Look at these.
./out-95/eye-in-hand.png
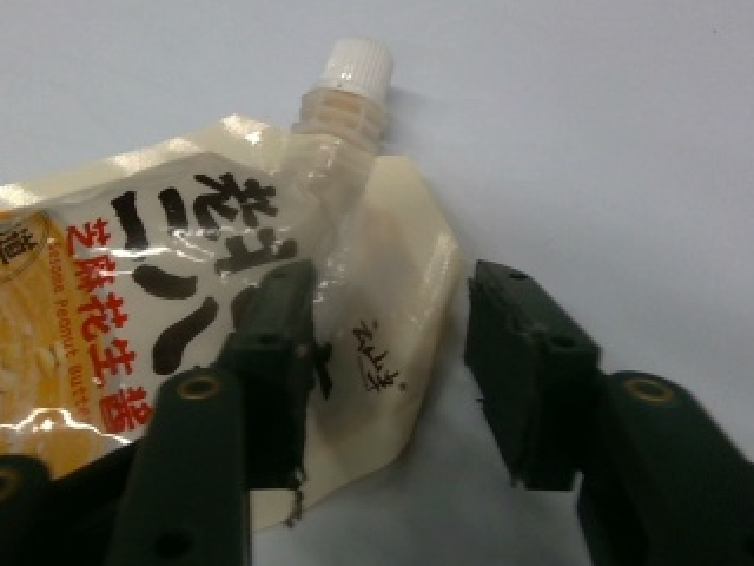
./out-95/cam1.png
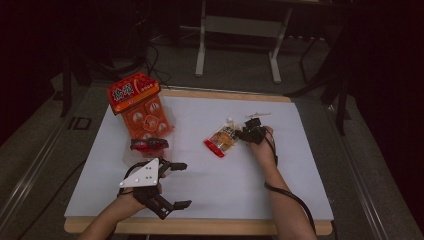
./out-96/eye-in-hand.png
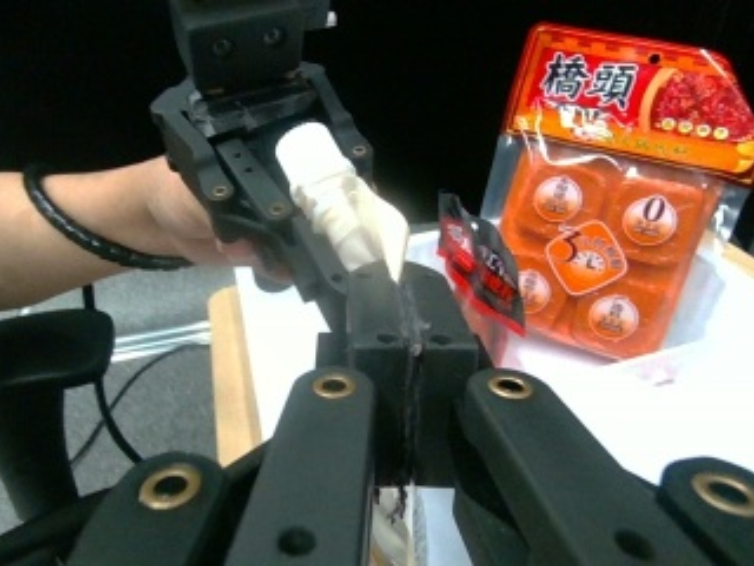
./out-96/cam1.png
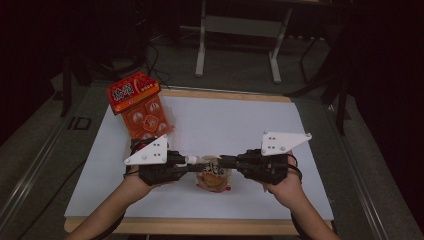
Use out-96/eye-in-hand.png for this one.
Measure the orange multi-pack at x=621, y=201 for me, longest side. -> 24.0 cm
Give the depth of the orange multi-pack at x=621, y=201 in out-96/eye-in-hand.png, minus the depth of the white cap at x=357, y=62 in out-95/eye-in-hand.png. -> 26.7 cm
